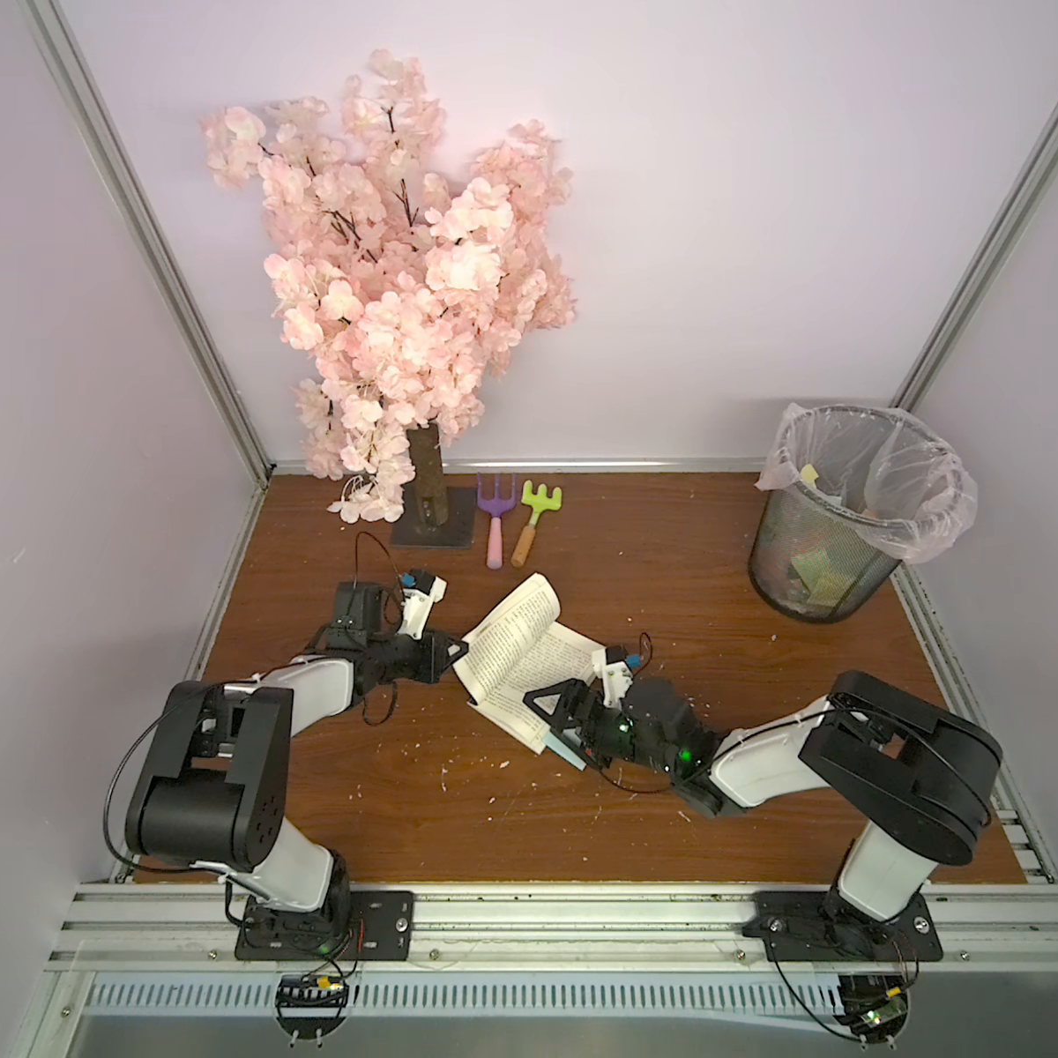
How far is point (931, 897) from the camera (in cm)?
77.6
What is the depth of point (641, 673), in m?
0.85
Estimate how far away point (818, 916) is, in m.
0.75
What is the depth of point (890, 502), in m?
0.93
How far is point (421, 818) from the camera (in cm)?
83.4
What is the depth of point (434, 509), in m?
1.11
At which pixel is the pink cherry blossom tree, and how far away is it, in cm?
(398, 287), 68.8 cm
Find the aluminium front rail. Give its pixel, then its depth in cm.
(551, 928), 76.3 cm
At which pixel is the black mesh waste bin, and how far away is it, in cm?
(812, 559), 94.0 cm
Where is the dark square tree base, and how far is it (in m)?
(457, 530), 1.146 m
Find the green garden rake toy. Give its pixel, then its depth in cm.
(538, 501), 117.6 cm
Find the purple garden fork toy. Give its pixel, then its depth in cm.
(495, 507), 116.9 cm
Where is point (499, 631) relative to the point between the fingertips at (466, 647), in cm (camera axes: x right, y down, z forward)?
4.7, -2.3, 0.2
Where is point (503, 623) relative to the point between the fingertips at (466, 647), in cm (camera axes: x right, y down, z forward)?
5.4, -3.4, 0.4
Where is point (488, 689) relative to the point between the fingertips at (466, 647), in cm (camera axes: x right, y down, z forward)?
3.2, 5.4, -2.3
